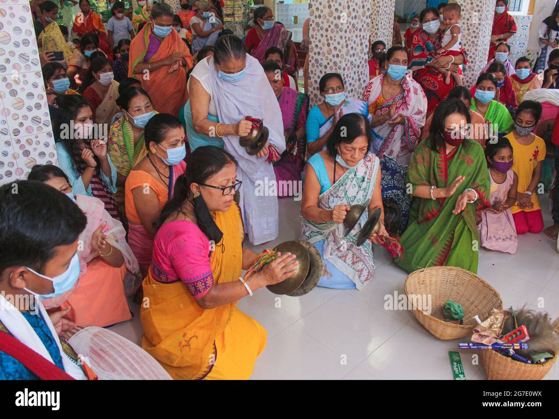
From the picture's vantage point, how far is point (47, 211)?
1.29 metres

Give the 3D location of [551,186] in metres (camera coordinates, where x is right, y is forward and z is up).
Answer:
(2.79, 4.61, 0.24)

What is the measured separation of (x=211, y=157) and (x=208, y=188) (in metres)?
0.16

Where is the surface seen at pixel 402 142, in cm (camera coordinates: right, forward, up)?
(116, 423, 63)

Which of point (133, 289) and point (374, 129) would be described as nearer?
point (133, 289)

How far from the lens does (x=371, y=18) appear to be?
24.3ft

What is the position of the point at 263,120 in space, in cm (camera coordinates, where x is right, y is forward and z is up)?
(-13, 371, 73)

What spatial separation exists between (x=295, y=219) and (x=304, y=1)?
10.4 meters

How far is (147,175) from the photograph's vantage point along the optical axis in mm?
2885

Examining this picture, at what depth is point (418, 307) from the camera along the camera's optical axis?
2854mm

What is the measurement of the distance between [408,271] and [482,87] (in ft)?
6.87

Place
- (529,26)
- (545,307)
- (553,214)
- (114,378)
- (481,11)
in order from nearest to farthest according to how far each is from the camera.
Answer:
(114,378)
(545,307)
(553,214)
(481,11)
(529,26)

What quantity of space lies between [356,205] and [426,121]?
1.78 meters

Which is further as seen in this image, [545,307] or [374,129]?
[374,129]

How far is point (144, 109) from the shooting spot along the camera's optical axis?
3.54 m

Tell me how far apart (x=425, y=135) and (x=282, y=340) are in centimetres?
235

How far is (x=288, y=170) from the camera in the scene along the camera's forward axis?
16.5 feet

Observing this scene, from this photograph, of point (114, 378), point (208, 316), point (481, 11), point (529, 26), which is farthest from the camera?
point (529, 26)

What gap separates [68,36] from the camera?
8.96 meters

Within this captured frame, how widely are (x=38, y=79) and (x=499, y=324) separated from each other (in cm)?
306

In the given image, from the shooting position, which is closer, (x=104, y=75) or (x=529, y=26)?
(x=104, y=75)

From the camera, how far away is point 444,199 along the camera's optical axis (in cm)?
347

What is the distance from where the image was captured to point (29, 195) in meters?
1.28
